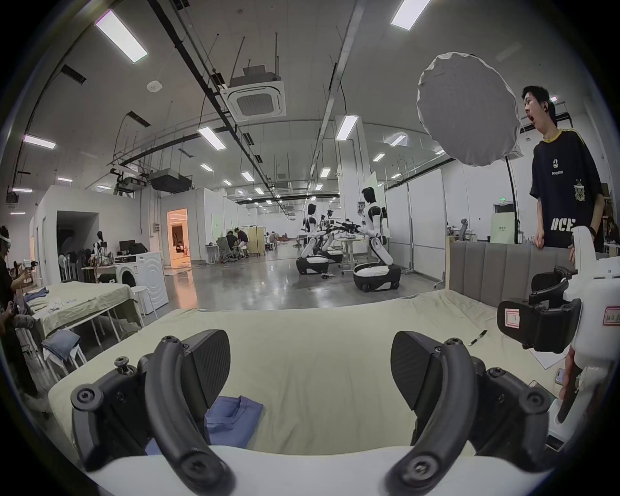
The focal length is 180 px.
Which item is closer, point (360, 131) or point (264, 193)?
point (360, 131)

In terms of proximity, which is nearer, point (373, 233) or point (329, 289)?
point (373, 233)

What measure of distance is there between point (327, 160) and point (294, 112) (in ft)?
8.686

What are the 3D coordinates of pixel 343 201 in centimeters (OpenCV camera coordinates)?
(115.2, -165.5, 611.7)

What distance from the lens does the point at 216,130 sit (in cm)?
342.7

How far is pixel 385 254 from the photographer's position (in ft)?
8.664

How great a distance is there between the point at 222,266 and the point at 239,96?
5.269 m

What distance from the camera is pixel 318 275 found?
3.976 m

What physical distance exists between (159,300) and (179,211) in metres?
5.903

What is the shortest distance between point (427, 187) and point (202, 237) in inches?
290.53

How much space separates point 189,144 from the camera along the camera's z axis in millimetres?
5830

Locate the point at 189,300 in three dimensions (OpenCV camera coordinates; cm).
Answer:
(-206.4, 88.0, 262.2)

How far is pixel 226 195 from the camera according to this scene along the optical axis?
7.872m

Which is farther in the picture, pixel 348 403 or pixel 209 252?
pixel 209 252

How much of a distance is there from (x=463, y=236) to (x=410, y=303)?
452.9 centimetres

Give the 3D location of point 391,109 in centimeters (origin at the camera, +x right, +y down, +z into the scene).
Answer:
(281.3, -485.1, 476.7)

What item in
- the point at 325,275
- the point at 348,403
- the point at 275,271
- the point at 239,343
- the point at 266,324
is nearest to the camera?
the point at 348,403

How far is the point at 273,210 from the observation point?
814.0cm

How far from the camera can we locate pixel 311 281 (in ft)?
11.643

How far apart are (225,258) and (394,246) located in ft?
19.483

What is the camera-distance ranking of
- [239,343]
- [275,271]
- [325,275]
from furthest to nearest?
[275,271], [325,275], [239,343]

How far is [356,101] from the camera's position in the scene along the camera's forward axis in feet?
14.969

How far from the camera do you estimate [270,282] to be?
3.774 meters
